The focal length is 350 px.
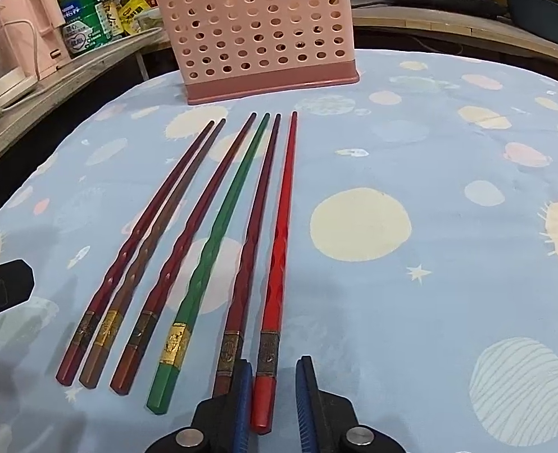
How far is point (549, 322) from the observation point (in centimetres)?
11.4

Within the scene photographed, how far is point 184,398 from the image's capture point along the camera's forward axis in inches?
4.72

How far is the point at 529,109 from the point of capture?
0.264m

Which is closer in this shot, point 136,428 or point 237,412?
point 237,412

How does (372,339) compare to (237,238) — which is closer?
(372,339)

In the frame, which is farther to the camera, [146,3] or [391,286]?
[146,3]

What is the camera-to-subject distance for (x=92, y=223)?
8.71 inches

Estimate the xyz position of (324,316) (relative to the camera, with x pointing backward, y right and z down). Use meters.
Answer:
(-0.139, 0.019, 0.037)

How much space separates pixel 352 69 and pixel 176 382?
32.8 centimetres

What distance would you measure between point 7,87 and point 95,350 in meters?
0.602

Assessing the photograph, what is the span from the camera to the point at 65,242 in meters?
0.213

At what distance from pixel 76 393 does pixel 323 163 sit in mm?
192

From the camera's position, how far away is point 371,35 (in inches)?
21.63

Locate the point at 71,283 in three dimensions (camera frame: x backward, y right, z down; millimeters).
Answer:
(-181, -124, 30)

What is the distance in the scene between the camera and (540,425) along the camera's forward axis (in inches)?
3.34

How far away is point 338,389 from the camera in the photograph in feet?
0.375

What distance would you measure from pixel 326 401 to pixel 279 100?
284 mm

